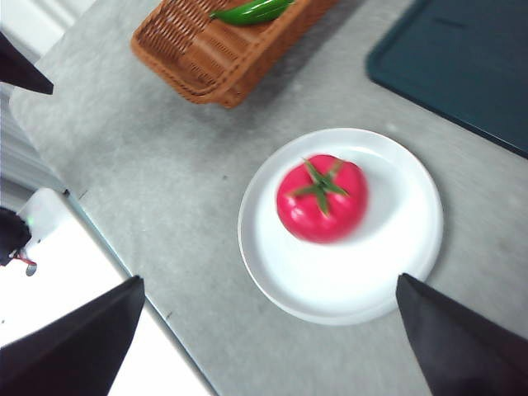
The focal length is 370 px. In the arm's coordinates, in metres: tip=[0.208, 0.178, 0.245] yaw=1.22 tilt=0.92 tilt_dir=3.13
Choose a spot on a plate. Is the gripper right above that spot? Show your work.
Plate: at (340, 282)
Going straight down, the gripper lands at: (375, 348)
Gap right in the image ≈ -0.023 m
Gap up in the image ≈ 0.053 m
Image right, in the arm's axes = (cos(yaw), sin(yaw)) = (cos(1.22), sin(1.22)) = (0.344, 0.939)
Image up, in the arm's axes = (-sin(yaw), cos(yaw)) = (-0.939, 0.344)
Move = gap right × image right + gap up × image up = -0.023 × (0.344, 0.939) + 0.053 × (-0.939, 0.344) = (-0.058, -0.003) m
Target = tip + move = (0.208, 0.178) + (-0.058, -0.003) = (0.150, 0.175) m
Distance to move = √((-0.058)² + (-0.003)²) = 0.058 m
Lined up (within 0.02 m)? 0.058 ≥ 0.02, so no
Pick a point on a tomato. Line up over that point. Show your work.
Tomato: at (323, 193)
Going straight down, the gripper lands at: (375, 348)
Gap right in the image ≈ -0.017 m
Gap up in the image ≈ 0.110 m
Image right, in the arm's axes = (cos(yaw), sin(yaw)) = (cos(1.22), sin(1.22)) = (0.344, 0.939)
Image up, in the arm's axes = (-sin(yaw), cos(yaw)) = (-0.939, 0.344)
Move = gap right × image right + gap up × image up = -0.017 × (0.344, 0.939) + 0.110 × (-0.939, 0.344) = (-0.109, 0.022) m
Target = tip + move = (0.208, 0.178) + (-0.109, 0.022) = (0.099, 0.200) m
Distance to move = √((-0.109)² + 0.022²) = 0.111 m
Lined up already (within 0.02 m)? 0.111 ≥ 0.02, so no
